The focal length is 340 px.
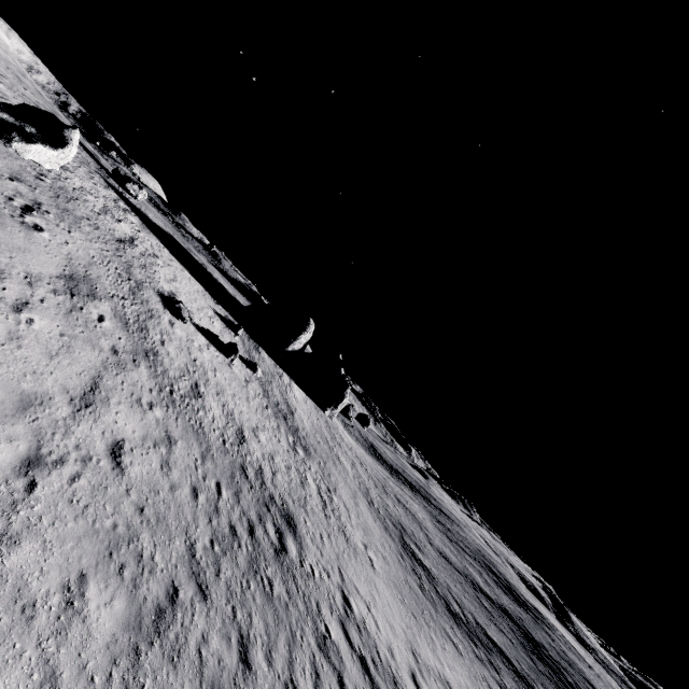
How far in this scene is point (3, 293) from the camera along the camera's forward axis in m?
10.5

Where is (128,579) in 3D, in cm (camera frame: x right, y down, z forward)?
(-494, 538, 788)

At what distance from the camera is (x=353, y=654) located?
13.4 meters

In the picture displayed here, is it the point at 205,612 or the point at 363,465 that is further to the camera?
the point at 363,465

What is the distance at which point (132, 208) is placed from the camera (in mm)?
29906

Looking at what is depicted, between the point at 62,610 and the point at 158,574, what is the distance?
2.52m

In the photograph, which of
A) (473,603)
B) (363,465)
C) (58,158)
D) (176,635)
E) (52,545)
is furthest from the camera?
(363,465)

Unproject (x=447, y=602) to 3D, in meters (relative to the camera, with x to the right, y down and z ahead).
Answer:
(8.76, 21.96, 29.34)

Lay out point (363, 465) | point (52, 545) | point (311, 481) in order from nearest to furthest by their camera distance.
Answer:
point (52, 545)
point (311, 481)
point (363, 465)

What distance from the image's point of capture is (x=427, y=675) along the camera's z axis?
17109 mm

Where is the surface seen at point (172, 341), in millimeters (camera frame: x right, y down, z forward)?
(-9821, -154, 19703)

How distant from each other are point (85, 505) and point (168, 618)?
10.8 feet

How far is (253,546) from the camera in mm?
13055

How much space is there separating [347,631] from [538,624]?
49773 millimetres

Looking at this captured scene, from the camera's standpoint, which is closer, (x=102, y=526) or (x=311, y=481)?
(x=102, y=526)

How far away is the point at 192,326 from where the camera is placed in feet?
79.5

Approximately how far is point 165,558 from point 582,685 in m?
53.4

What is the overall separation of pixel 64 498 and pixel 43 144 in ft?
40.4

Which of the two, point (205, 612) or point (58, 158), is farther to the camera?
point (58, 158)

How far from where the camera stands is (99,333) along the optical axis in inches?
538

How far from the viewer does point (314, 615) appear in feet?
43.3

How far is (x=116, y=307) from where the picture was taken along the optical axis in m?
16.3

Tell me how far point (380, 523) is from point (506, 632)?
18.6 metres
